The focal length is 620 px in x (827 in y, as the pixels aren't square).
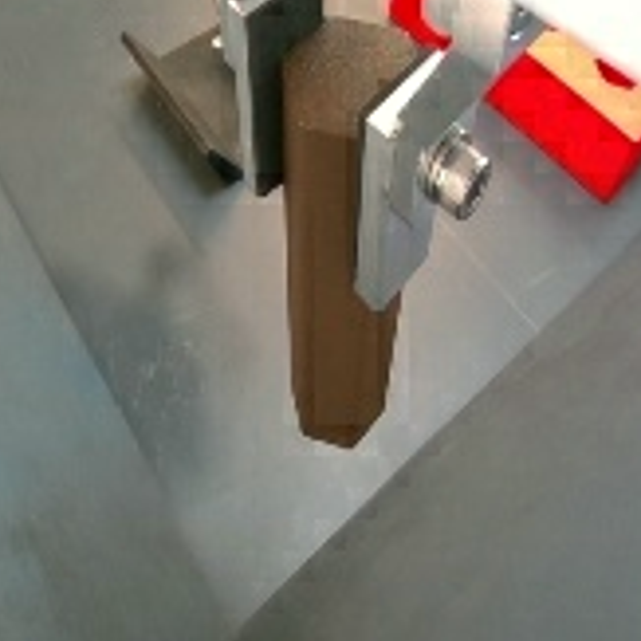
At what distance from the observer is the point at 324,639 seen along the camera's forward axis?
10.88 inches

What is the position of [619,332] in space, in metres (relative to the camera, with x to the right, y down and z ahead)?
(0.175, 0.005, 0.364)

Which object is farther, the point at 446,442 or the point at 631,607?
the point at 446,442

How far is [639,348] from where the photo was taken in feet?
1.11

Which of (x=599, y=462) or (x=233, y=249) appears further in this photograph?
(x=233, y=249)

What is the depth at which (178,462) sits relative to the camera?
0.36m

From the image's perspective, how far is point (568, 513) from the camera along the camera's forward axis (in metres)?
0.27

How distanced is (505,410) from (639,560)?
0.431 ft

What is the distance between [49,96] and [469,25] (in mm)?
466

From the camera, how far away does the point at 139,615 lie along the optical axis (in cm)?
27.8

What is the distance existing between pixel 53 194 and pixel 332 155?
0.38 metres

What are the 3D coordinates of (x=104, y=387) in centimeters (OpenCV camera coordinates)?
(-12.9, 3.0, 36.3)

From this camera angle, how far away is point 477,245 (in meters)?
0.45

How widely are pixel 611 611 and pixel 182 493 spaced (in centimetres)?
22.7

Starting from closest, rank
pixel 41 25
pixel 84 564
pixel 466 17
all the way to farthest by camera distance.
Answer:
1. pixel 466 17
2. pixel 84 564
3. pixel 41 25

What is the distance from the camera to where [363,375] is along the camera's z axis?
175mm

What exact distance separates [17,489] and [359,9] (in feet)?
1.42

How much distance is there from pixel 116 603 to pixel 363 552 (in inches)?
4.79

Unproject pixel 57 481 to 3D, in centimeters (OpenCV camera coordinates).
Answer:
(-12.9, 5.9, 29.4)

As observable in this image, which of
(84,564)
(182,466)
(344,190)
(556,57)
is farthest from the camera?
(556,57)

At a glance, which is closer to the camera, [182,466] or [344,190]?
[344,190]

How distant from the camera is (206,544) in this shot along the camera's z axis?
1.116 ft

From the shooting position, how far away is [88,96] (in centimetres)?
49.0
